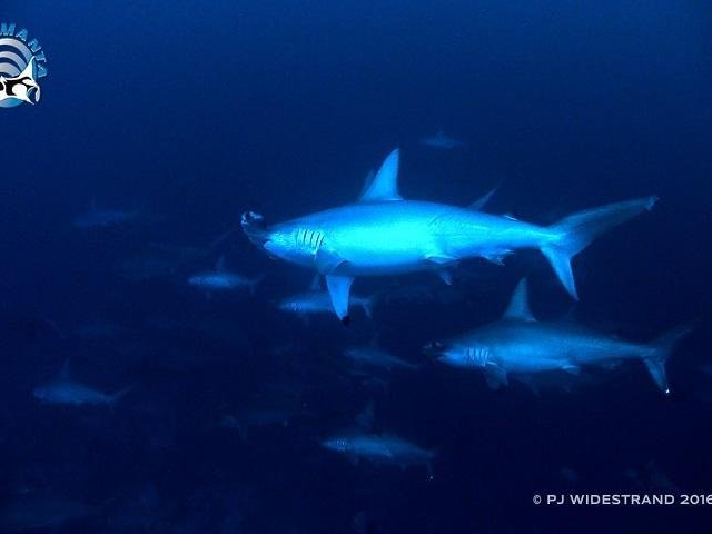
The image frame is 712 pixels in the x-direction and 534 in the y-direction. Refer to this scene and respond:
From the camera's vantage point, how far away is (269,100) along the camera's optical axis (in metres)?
68.7

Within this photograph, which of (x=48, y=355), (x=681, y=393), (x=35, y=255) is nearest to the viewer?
(x=681, y=393)

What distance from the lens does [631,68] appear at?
73563 millimetres

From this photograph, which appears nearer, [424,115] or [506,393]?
[506,393]

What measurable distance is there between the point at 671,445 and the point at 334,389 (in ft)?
35.7

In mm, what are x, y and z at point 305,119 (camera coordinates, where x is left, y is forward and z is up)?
(6097, 65772, 17713)

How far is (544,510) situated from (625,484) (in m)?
1.88

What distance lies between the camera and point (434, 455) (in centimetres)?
787

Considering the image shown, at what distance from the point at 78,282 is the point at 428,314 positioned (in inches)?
975

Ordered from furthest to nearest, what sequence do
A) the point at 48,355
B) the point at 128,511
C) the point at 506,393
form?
the point at 48,355 > the point at 506,393 > the point at 128,511

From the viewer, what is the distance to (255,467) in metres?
12.6

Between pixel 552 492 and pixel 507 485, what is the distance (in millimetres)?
1107

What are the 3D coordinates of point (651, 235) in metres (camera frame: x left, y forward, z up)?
(-17.12, 32.12, 1.84)

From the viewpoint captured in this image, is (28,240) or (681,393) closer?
(681,393)

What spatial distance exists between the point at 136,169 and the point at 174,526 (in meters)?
69.1

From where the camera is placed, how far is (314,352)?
13452 mm

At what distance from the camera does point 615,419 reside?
16711 millimetres

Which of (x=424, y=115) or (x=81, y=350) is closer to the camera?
(x=81, y=350)

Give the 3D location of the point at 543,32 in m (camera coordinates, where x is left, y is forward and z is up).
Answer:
(-21.35, 62.90, 26.70)

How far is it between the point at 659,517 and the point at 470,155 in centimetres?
3234

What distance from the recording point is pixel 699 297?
28108mm

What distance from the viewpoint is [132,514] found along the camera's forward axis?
364 inches

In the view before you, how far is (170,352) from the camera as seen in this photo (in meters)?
14.8
